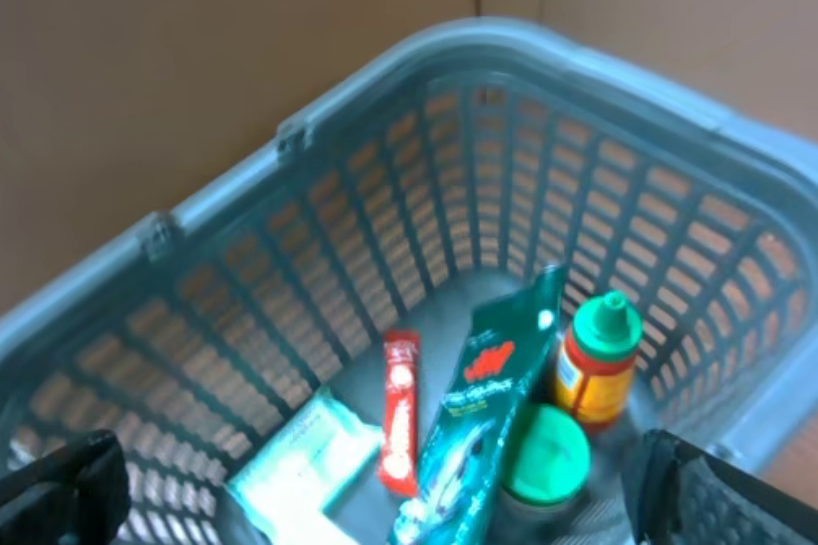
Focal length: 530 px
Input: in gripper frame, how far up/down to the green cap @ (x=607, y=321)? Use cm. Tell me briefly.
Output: The gripper should go 9.9 centimeters down.
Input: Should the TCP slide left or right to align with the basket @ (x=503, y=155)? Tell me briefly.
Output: Measured against the claw, the basket lies right.
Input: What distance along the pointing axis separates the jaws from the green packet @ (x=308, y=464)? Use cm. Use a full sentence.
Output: Along the tool axis, the green packet @ (x=308, y=464) sits beyond the tool tip by 26.1 centimeters.
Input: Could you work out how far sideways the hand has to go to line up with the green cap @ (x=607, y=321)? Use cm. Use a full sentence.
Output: The side-to-side move that centers the gripper on the green cap @ (x=607, y=321) is 13.9 centimeters to the right.
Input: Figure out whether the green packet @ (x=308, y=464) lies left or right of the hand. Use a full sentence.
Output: Compared with the jaws, the green packet @ (x=308, y=464) is off to the left.
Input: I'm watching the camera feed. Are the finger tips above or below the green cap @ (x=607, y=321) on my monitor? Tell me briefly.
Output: In the image, the finger tips are below the green cap @ (x=607, y=321).
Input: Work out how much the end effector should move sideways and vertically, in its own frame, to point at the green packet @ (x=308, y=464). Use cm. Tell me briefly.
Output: Shift 6.4 centimeters to the left and 27.4 centimeters down.
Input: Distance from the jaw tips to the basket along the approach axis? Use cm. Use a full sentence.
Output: Along the gripper's pointing direction, the basket lies ahead of the fingertips by 34.3 centimeters.
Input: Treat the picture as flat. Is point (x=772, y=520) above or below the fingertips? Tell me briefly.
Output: Point (x=772, y=520) appears below the fingertips in the picture.
